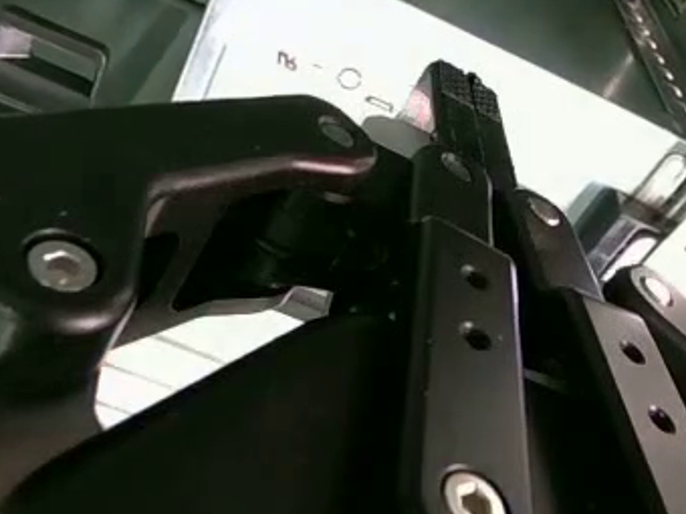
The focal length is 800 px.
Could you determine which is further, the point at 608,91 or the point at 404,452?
the point at 608,91

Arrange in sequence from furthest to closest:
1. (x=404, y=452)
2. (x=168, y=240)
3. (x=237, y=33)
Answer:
(x=237, y=33), (x=168, y=240), (x=404, y=452)

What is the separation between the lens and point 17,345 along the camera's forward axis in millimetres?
70

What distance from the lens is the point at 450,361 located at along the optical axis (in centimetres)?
7.9

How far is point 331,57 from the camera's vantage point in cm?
20.7

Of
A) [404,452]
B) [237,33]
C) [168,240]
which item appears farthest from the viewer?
[237,33]

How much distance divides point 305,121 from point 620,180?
13.7 cm

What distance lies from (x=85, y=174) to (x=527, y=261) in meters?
0.06

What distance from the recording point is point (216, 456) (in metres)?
0.07

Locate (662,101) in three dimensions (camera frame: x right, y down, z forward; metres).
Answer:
(0.094, -0.045, 0.226)

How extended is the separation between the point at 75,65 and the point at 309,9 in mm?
69

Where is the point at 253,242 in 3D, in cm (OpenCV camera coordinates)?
(-1.2, -0.2, 11.0)

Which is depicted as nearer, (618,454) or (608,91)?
(618,454)

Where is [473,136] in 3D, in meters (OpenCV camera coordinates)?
(0.023, -0.021, 0.139)

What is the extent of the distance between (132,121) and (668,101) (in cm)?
18.3

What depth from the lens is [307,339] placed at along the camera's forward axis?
0.285ft

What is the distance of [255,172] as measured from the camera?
0.10 m

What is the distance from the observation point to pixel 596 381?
8.8cm

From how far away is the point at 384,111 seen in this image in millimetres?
216

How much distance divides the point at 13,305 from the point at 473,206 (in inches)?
2.55

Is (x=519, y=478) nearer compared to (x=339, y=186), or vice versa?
(x=519, y=478)

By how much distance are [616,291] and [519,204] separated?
20 millimetres

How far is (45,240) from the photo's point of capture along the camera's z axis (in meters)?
0.08
